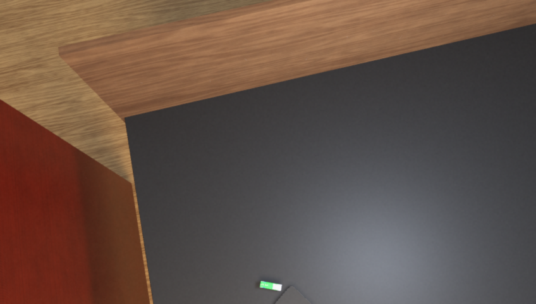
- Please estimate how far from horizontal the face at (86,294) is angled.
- Approx. 90 degrees
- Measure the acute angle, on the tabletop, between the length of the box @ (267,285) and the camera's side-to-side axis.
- Approx. 10 degrees
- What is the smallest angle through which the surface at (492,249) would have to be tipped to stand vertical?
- Approx. 90 degrees
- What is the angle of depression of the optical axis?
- Approx. 74 degrees
